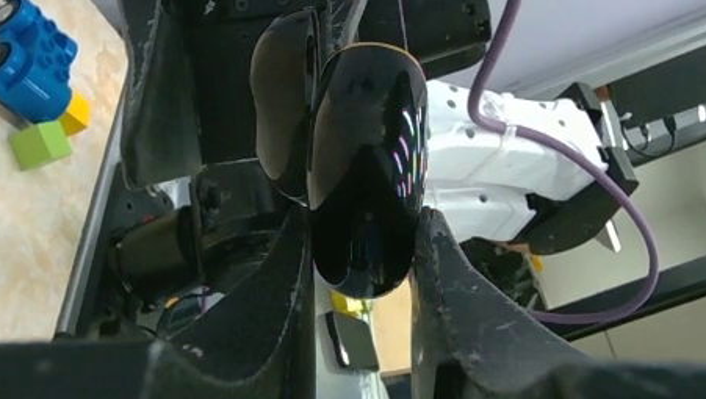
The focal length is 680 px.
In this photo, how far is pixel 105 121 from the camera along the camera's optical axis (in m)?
0.58

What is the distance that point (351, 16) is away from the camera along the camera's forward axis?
0.20 meters

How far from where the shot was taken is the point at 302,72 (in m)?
0.14

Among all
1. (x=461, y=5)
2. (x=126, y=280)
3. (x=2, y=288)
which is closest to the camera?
(x=461, y=5)

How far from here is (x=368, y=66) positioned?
0.418 feet

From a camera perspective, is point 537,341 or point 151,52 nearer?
point 537,341

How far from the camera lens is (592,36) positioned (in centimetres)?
78.9

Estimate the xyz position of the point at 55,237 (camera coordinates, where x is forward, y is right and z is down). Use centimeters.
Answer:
(47.3, -20.5, 2.5)

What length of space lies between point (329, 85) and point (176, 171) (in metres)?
0.09

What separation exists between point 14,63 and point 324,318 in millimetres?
542

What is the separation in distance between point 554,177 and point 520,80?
1.207 feet

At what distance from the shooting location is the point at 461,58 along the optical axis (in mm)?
332

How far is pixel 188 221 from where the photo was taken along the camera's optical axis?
1.623 ft

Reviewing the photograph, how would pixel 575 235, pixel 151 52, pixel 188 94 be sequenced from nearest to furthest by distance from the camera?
pixel 151 52, pixel 188 94, pixel 575 235

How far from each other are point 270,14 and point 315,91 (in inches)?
3.89

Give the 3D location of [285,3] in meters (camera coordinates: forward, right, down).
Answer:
(0.228, -0.023, -0.067)

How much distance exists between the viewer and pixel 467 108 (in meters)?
0.41

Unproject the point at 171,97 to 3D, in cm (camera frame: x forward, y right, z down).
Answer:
(20.1, -5.4, -3.1)

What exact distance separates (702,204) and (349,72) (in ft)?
15.86

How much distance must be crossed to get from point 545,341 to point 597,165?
0.43m

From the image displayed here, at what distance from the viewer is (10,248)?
1.411 feet

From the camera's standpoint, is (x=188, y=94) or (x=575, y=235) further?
(x=575, y=235)

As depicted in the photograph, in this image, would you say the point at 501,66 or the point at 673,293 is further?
the point at 673,293
